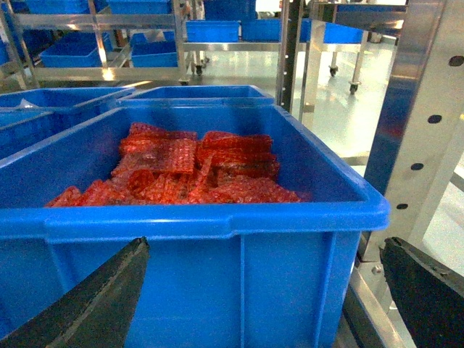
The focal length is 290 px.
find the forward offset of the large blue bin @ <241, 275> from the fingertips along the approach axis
about 76 mm

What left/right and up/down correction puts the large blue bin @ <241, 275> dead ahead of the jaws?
7 mm to the left, 101 mm down

